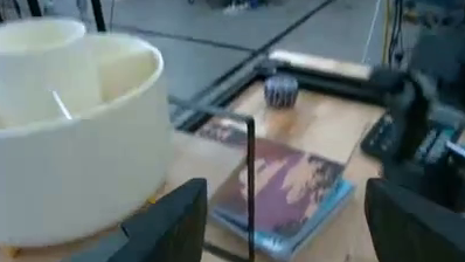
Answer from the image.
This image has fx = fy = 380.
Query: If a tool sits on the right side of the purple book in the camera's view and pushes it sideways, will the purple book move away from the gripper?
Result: no
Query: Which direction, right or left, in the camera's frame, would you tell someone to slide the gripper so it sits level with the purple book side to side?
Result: right
